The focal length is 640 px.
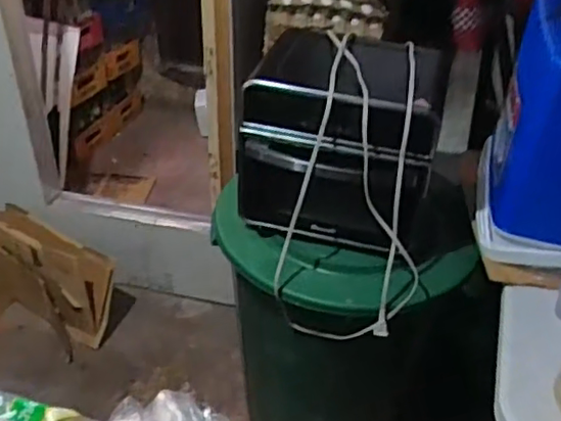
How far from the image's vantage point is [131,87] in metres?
2.73

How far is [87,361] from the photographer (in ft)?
5.76

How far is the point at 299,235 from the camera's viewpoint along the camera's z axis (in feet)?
4.00

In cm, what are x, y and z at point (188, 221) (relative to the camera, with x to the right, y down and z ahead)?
(-27.1, 3.2, 190.6)

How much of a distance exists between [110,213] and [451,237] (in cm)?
107.3

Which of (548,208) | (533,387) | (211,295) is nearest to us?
(533,387)

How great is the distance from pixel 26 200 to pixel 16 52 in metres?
0.42

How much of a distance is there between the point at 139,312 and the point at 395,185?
113.6 cm

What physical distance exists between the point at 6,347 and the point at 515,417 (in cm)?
145.2

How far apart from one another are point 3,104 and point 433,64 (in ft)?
3.83

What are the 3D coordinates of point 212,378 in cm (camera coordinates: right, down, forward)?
(-18.3, 45.0, 172.5)

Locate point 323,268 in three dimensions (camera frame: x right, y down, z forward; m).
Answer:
(0.080, 0.108, 1.200)

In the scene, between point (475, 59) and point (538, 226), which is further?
point (475, 59)

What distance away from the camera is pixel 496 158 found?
1.20 metres

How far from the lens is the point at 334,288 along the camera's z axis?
1169 millimetres

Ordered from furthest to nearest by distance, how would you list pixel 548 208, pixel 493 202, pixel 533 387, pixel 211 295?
pixel 211 295 > pixel 493 202 > pixel 548 208 > pixel 533 387

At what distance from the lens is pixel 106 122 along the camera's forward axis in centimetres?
254.8

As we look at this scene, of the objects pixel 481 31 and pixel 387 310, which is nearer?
pixel 387 310

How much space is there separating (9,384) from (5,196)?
0.52m

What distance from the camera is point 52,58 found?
2123 millimetres

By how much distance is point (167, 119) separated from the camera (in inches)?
106.98

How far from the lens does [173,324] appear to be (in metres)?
1.97

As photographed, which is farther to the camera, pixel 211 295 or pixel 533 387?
pixel 211 295
